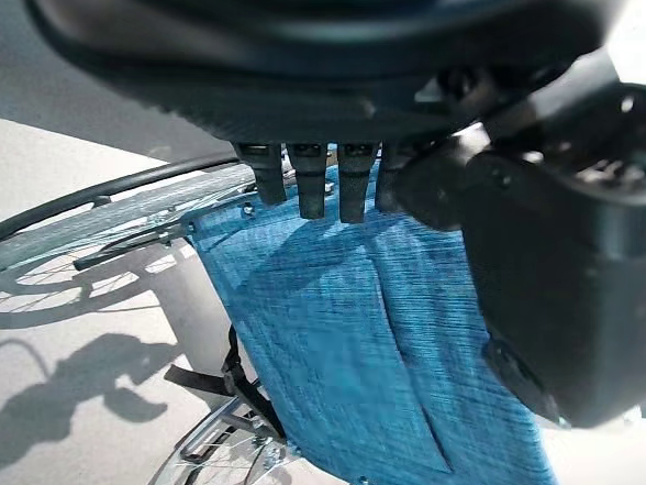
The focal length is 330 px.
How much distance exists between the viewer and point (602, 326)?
2.26 inches

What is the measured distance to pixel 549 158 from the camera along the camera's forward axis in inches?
2.32

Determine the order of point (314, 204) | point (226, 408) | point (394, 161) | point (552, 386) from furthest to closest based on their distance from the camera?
point (226, 408)
point (314, 204)
point (394, 161)
point (552, 386)

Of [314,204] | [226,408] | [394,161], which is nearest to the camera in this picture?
[394,161]

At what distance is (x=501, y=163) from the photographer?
63 mm

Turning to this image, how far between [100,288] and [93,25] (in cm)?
71.5

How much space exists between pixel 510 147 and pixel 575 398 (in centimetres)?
5.6

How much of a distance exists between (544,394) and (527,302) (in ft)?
0.082

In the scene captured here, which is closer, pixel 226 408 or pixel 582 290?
pixel 582 290

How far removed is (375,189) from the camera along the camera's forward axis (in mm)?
155

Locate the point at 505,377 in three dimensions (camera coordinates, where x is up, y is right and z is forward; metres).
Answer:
(-0.036, 0.049, 0.086)

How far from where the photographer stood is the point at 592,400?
67 millimetres

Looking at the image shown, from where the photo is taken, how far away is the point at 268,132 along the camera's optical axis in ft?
0.261

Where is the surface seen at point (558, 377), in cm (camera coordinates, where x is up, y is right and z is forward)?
(-3.0, 5.1, 6.9)

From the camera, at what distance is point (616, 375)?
2.48 inches

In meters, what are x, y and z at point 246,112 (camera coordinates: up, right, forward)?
(0.026, -0.015, 0.070)

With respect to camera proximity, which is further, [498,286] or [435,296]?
[435,296]

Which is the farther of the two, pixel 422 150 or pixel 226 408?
pixel 226 408

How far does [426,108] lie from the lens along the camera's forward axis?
0.065 metres

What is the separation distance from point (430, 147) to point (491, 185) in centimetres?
2.0

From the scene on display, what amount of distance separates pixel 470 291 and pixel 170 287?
26.28 inches

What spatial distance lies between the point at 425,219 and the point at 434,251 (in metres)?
0.107

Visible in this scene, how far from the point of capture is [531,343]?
0.072 metres
